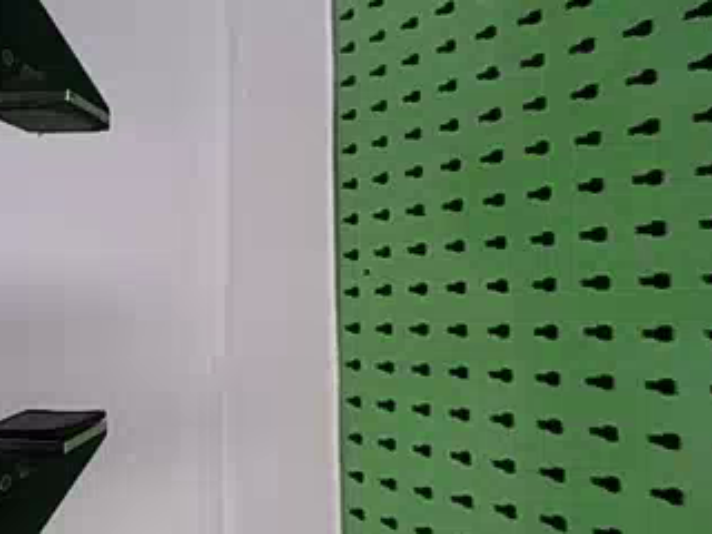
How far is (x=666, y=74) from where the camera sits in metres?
0.473

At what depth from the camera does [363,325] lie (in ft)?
2.118

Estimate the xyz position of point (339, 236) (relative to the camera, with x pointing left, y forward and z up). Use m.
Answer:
(0.025, 0.674, 0.042)

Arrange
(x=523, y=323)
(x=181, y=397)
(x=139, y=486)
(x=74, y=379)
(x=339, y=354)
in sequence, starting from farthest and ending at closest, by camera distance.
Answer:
(x=339, y=354), (x=523, y=323), (x=181, y=397), (x=139, y=486), (x=74, y=379)

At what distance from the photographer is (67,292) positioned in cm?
37.2

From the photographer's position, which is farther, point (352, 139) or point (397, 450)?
point (352, 139)

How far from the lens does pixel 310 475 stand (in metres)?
0.603

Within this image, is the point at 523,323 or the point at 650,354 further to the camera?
the point at 523,323

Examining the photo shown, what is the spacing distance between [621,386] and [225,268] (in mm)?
415

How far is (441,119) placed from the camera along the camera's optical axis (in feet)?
1.966

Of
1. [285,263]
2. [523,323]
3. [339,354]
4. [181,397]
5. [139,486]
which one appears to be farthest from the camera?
[339,354]

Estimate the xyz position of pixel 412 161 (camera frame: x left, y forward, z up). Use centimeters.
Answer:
(-7.1, 61.8, 13.4)

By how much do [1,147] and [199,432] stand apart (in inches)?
12.04

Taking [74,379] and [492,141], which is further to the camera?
[492,141]

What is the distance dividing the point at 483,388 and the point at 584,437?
10.8 cm

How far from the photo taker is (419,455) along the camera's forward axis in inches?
23.30

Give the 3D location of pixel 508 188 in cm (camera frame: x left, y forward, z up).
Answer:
(-17.0, 55.1, 8.9)

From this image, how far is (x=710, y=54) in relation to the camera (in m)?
0.457

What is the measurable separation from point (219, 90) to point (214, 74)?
0.057ft

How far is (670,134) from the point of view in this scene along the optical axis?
469 mm

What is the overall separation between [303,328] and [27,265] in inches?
12.81

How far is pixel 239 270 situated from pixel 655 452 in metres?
0.446

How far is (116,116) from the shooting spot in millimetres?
420
